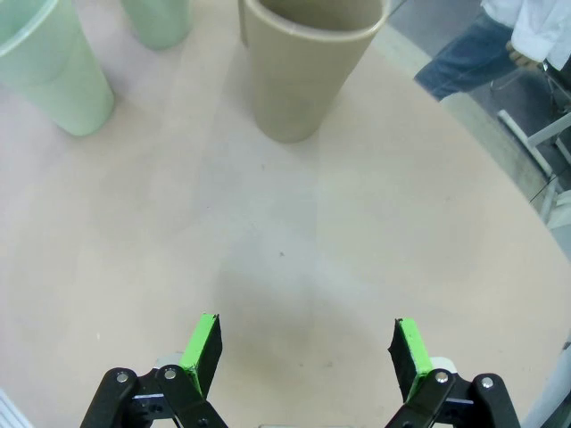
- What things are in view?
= Cups, a table, gripper fingers, part of a person
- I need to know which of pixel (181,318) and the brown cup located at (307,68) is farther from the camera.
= pixel (181,318)
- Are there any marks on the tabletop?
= Yes, the pale tabletop has a few small dark specks.
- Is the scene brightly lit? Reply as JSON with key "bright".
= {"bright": true}
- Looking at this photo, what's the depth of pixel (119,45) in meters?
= 0.303
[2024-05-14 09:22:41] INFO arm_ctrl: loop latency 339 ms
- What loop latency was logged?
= The logged loop latency was 339 ms.
